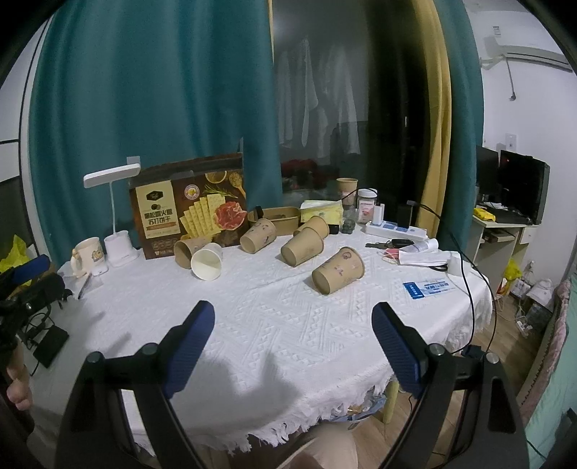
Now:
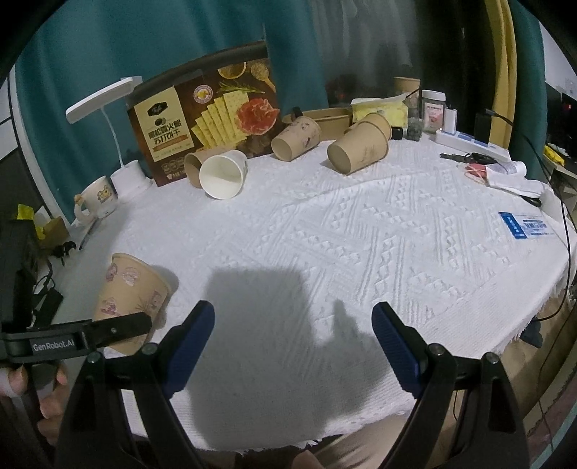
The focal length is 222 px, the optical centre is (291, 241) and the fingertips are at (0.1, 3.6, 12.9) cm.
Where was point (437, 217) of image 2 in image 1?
[352, 292]
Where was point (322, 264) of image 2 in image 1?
[277, 324]
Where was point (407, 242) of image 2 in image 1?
[329, 310]
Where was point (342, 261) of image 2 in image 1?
[289, 322]
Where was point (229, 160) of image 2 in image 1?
[212, 252]
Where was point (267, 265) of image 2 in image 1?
[244, 325]
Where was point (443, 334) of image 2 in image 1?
[350, 356]
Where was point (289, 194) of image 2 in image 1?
[254, 280]
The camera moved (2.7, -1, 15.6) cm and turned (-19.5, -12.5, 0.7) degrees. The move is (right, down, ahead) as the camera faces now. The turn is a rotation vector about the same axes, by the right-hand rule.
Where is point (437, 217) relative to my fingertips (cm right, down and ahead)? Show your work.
Match in image 1: (352, 292)
Lens distortion: too large to triangulate
Depth by eye ~ 22.8 cm
Right of the camera ~ 17.9 cm
Down from the camera ~ -3.1 cm
Offset = (right, down, depth) - fingertips = (17.9, -3.1, 22.8) - (0.1, 3.6, 12.9) = (17.8, -6.7, 9.9) cm
If I closed now, would that point be between the fingertips? no
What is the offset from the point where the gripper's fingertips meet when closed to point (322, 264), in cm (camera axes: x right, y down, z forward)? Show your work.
Match in image 1: (277, 324)
Lens distortion: too large to triangulate
Depth by eye ~ 21.3 cm
Right of the camera = (x - centre x) * depth / focal length = (322 - 291) * 21.3 / 222 = 3.0 cm
Down from the camera = (y - centre y) * depth / focal length = (264 - 241) * 21.3 / 222 = 2.2 cm
Offset = (right, down, depth) - fingertips = (3.0, 2.2, 21.3) - (0.1, 3.6, 12.9) = (2.9, -1.4, 8.4) cm
If I closed now, would that point be between the fingertips? no
